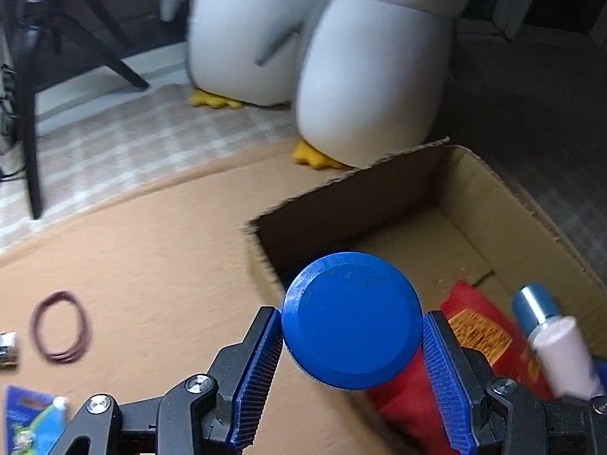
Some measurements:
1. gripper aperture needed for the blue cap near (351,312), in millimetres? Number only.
48
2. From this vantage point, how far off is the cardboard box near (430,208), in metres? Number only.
0.289
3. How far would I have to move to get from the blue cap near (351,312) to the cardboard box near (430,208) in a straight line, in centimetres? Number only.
18.9
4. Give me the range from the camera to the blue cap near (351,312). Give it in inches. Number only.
4.6
